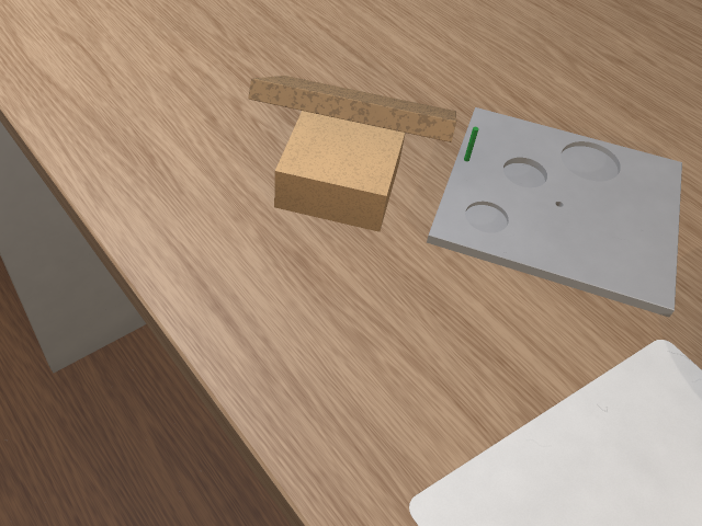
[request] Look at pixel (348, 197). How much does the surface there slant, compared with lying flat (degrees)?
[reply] 90
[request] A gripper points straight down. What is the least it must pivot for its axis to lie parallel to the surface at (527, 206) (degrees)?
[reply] 90
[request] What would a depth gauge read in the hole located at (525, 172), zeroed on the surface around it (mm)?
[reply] 6
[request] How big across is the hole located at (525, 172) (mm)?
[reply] 36
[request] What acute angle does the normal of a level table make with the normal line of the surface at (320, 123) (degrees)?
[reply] 0
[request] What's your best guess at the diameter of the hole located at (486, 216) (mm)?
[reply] 33
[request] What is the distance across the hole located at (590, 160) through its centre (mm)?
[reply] 49
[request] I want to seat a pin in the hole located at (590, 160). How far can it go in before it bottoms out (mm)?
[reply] 5
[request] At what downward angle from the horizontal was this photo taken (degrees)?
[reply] 50
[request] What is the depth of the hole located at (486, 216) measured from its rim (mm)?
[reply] 4
